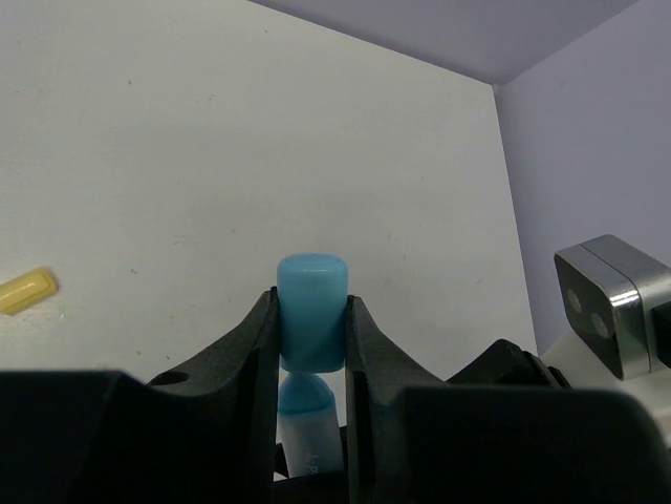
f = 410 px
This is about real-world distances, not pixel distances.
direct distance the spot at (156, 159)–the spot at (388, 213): 29.7 cm.
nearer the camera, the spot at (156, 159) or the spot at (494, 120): The spot at (156, 159).
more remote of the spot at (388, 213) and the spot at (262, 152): The spot at (388, 213).
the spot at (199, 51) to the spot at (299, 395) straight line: 43.9 cm.
